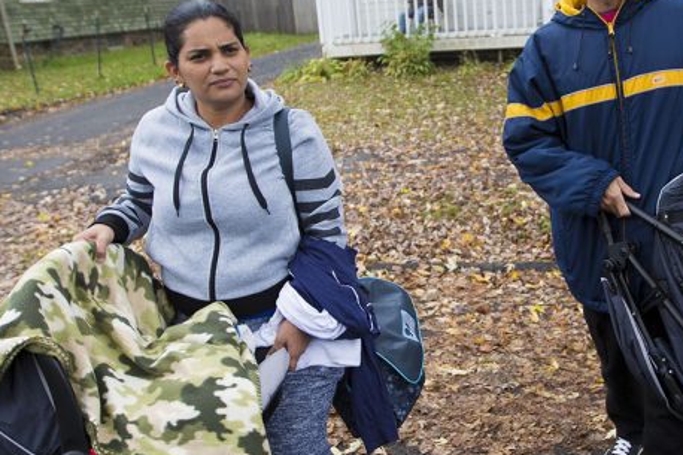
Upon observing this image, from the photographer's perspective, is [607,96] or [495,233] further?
[495,233]

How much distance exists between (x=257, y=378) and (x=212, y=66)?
0.94 meters

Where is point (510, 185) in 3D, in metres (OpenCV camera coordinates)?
(1.65, -0.41, 6.65)

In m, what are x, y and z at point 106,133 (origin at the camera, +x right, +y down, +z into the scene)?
(-3.41, -1.43, 11.41)

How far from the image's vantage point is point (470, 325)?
4.45 m

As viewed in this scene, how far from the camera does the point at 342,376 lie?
2386 mm

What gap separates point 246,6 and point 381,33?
62.8 feet

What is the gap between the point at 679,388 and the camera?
2.00 m

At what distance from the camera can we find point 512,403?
3601mm

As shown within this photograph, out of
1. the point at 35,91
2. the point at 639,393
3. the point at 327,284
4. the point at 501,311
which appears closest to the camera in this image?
the point at 327,284

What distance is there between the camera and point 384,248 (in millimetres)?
5807

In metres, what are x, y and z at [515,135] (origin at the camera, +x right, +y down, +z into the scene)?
(0.62, -0.33, 2.43)

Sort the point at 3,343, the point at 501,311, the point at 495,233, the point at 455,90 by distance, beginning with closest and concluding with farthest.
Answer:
1. the point at 3,343
2. the point at 501,311
3. the point at 495,233
4. the point at 455,90

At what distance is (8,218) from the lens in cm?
769

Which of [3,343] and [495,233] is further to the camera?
[495,233]

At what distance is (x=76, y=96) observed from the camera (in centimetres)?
1541

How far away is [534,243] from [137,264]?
12.1ft

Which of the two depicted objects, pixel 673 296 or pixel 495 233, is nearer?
pixel 673 296

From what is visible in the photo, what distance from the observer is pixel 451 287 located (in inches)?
197

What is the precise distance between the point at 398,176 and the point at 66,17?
17.4m

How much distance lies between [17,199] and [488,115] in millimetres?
5713

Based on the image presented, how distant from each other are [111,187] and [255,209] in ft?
20.9

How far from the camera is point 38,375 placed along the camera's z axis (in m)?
1.92
